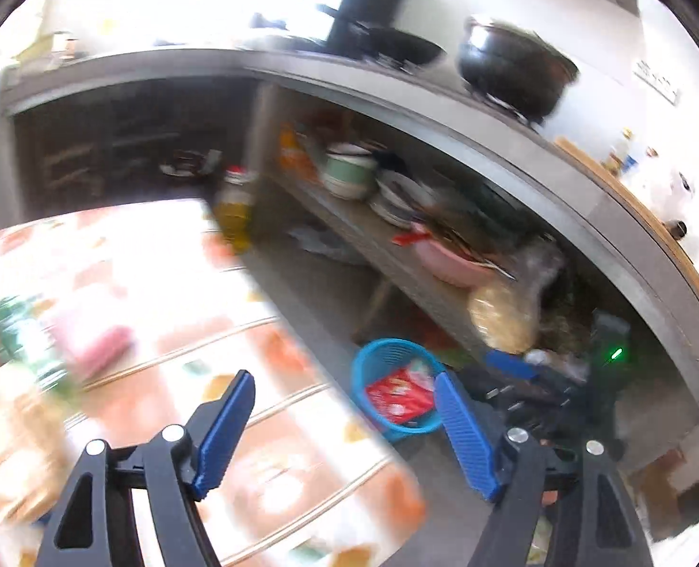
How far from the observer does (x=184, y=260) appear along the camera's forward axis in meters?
0.352

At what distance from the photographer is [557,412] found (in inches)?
6.53

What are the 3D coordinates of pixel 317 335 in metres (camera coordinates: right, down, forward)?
(-0.103, 0.168, 0.928)

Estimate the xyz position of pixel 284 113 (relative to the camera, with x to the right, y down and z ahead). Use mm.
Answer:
(-216, -592, 872)

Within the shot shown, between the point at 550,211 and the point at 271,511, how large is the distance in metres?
0.523

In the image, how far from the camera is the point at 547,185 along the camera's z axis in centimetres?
34.1

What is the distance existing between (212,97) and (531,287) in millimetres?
1407

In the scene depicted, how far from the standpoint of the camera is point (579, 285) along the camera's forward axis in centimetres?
69.5

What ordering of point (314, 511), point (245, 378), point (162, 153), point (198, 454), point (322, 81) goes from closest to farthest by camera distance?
point (198, 454)
point (245, 378)
point (314, 511)
point (322, 81)
point (162, 153)

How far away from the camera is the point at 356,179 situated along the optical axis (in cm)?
83.4

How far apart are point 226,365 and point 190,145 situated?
4.241 feet

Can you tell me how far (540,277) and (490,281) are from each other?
0.121 m

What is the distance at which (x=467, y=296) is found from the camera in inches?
26.90

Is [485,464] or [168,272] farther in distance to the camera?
[168,272]

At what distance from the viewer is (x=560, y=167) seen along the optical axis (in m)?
0.316

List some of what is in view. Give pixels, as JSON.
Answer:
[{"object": "green bottle", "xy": [27, 339]}]

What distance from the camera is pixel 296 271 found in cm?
112.7

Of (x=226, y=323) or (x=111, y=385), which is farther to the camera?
(x=226, y=323)
